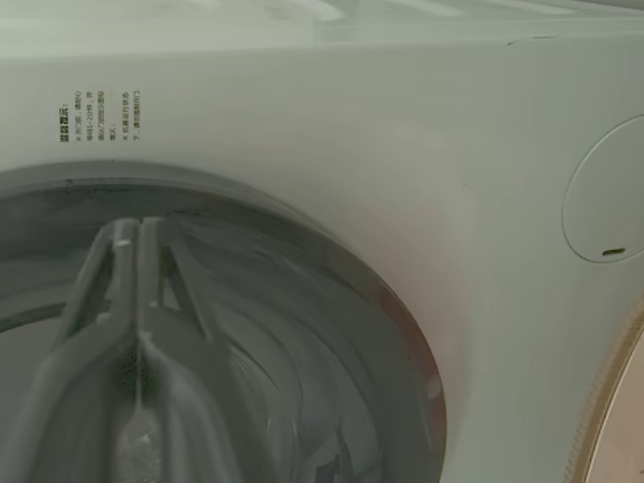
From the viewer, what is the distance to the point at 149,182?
344 millimetres

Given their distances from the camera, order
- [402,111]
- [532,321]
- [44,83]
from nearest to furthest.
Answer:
[44,83], [402,111], [532,321]

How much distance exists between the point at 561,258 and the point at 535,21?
0.165 metres

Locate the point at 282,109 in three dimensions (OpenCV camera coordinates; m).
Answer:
(-0.024, -0.077, 0.384)

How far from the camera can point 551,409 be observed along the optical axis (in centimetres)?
57.4

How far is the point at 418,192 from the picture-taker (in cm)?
44.1

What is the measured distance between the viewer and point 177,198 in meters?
0.352

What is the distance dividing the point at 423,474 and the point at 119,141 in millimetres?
329

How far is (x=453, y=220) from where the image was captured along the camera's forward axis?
0.460 metres

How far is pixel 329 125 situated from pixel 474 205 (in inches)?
4.76

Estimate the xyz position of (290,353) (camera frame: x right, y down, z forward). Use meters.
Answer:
(-0.022, 0.074, 0.442)

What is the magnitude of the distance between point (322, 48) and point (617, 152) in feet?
0.741

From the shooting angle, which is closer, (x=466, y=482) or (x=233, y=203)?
(x=233, y=203)

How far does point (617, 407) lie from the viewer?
47.7cm

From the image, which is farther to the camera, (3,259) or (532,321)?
(532,321)

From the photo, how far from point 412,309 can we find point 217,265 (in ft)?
0.515

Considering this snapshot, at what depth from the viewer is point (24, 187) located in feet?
1.047

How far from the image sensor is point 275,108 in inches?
15.08

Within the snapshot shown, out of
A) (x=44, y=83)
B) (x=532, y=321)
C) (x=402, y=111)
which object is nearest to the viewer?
(x=44, y=83)

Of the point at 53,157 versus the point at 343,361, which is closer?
the point at 53,157

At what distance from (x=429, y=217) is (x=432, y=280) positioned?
1.88 inches

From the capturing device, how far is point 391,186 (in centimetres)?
43.2

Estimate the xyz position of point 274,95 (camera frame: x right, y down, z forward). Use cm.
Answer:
(-2.8, -8.5, 38.0)
